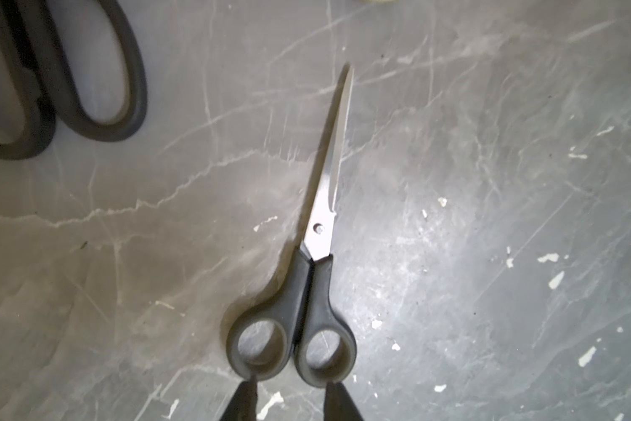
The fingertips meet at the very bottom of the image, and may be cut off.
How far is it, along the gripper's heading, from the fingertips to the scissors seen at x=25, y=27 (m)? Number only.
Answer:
0.055
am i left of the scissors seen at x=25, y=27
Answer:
No.
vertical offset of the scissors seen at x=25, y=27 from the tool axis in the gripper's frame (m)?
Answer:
up 0.105
